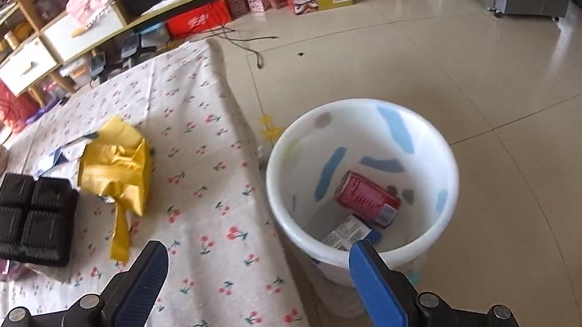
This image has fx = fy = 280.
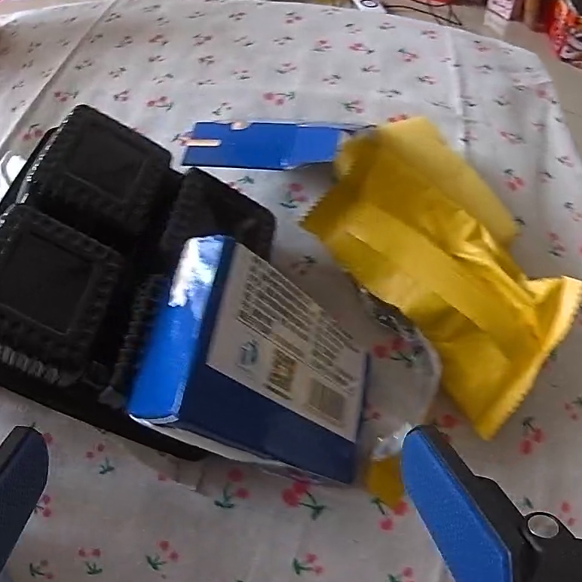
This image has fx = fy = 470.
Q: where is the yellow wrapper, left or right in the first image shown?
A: left
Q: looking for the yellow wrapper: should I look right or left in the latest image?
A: right
